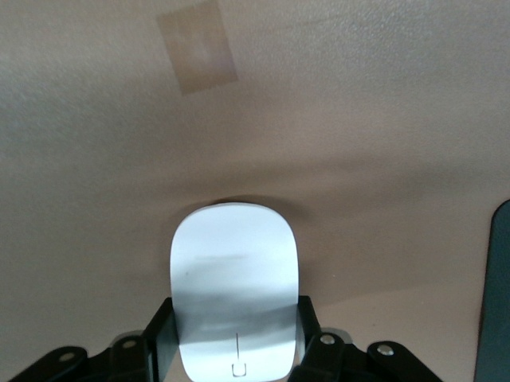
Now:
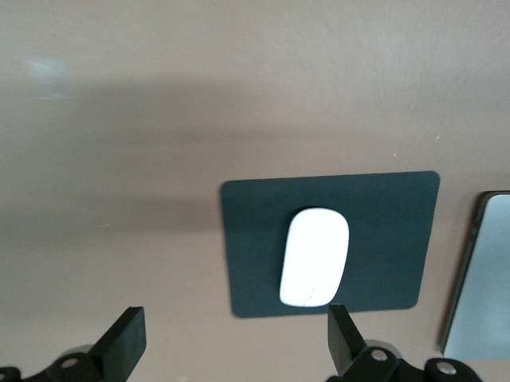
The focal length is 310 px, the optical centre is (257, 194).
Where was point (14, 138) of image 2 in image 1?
[142, 183]
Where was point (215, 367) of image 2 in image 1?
out of view
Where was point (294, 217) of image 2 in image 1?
out of view
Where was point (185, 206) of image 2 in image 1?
[432, 257]
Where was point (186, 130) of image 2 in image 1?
[458, 123]
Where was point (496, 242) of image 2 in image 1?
out of view
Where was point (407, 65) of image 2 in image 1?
out of view
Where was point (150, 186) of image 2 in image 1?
[379, 233]
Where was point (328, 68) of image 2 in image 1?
out of view
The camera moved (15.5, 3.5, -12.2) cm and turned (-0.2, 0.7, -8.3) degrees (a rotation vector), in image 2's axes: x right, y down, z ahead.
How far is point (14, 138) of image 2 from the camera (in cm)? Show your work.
In image 1: (142, 183)
Lens distortion: small
Corrected for the turn = (142, 183) rotated by (0.2, -0.7, 8.3) degrees = (141, 165)
Shift in x = 141 − 14 = 127 px
Pixels from centre = 141 − 257 = -116 px
Depth = (focal length × move right − pixels from centre × move ahead) ÷ shift = (310 × 15.5 − (-116) × (-12.2)) ÷ 127 = (4805 − 1415.2) ÷ 127 = 3389.8 ÷ 127 = 26.7 cm
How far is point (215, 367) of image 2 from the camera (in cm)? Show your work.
In image 1: out of view, so can't triangulate
Depth by eye ≈ 36.9 cm
